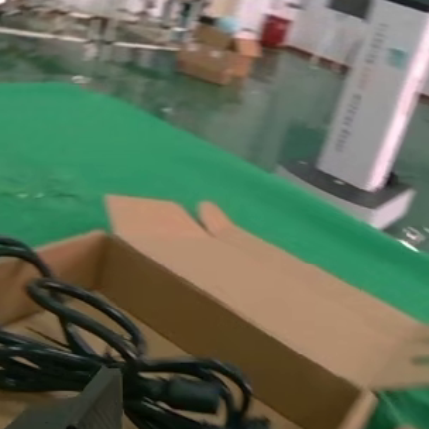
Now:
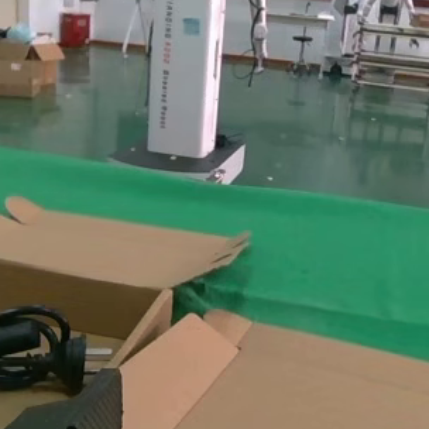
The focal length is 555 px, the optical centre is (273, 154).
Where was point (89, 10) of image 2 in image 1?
[292, 16]
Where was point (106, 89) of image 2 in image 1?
[287, 95]
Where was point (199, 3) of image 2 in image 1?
[410, 36]
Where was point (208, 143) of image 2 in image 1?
[378, 178]
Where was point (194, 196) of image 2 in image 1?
[384, 256]
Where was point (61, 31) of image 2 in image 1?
[262, 30]
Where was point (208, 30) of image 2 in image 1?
[411, 65]
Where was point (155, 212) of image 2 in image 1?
[342, 263]
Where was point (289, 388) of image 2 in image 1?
out of view
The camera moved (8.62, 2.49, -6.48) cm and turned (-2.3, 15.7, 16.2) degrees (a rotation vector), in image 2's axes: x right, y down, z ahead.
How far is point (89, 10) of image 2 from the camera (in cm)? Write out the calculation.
Same point in image 1: (292, 16)
Lens distortion: small
Corrected for the turn = (292, 16) rotated by (2.3, -15.7, -16.2) degrees = (93, 9)
Parallax in x = 93 - 89 = 4 px, too small to triangulate
Depth by eye: about 717.1 cm
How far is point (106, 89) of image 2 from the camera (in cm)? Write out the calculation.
Same point in image 1: (287, 95)
Lens distortion: small
Corrected for the turn = (287, 95) rotated by (2.3, -15.7, -16.2) degrees = (112, 90)
Parallax in x = 112 - 106 = 6 px, too small to triangulate
Depth by eye: about 527.7 cm
